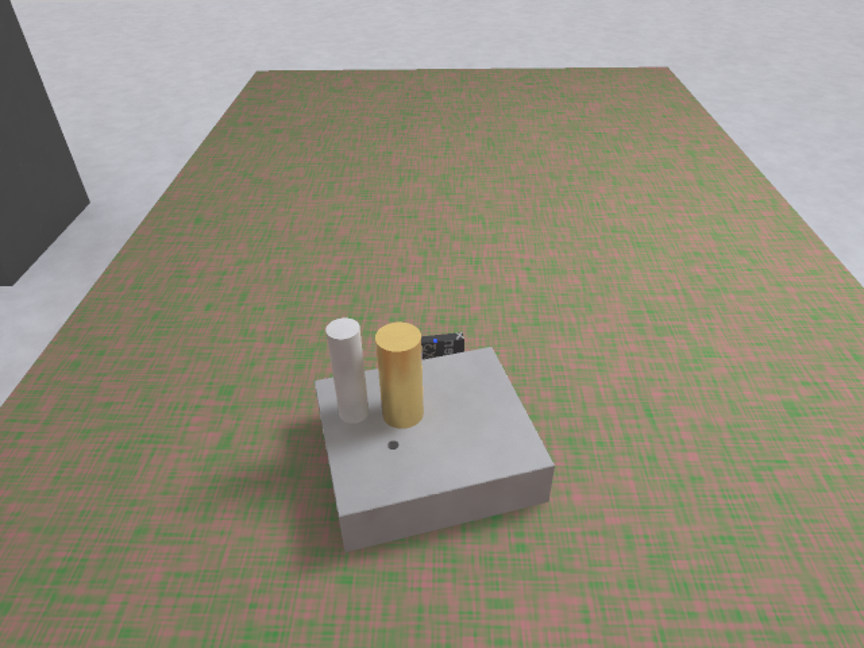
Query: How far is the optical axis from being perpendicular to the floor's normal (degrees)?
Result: 39
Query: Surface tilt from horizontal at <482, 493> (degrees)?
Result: 90
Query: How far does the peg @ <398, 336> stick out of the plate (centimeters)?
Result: 6.2
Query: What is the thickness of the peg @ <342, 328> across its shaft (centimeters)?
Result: 1.9
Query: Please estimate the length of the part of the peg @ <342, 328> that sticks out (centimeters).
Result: 6.8
